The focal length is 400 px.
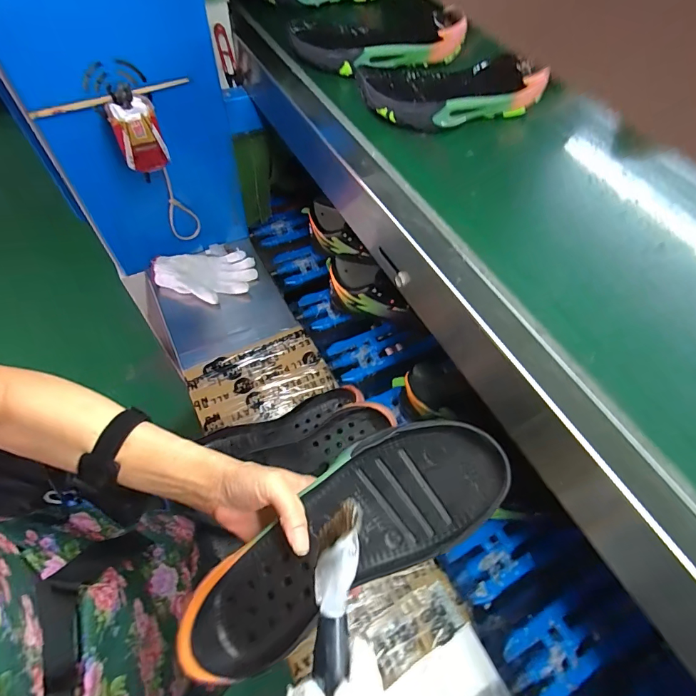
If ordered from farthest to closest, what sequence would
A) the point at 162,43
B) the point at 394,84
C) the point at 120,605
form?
1. the point at 162,43
2. the point at 394,84
3. the point at 120,605

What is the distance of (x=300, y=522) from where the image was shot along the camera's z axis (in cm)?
31.4

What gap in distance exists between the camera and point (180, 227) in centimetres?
82.3

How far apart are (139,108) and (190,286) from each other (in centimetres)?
32.0

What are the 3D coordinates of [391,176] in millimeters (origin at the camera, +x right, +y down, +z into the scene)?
(52, -206, 479)

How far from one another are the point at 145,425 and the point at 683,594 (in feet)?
2.83

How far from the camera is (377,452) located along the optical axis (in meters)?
0.34

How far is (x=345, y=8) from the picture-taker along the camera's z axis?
0.73 meters

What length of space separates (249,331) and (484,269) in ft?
1.85

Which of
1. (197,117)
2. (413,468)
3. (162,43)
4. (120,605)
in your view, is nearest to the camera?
(413,468)

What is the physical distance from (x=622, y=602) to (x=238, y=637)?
564 mm

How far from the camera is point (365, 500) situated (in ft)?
1.11

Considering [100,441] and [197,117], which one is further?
[197,117]

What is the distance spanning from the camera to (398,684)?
538mm

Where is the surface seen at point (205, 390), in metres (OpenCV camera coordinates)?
(-0.256, 0.076, 0.714)

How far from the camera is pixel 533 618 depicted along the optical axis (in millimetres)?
604

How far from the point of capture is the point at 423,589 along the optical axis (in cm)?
57.1

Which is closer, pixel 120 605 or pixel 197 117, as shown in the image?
pixel 120 605

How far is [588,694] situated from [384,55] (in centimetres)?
111.1

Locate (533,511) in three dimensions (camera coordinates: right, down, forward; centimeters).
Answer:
(28.4, 25.1, 61.2)

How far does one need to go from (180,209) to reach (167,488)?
0.61 m

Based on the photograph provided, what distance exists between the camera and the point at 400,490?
1.103 feet

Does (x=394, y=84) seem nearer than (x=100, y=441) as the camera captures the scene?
No
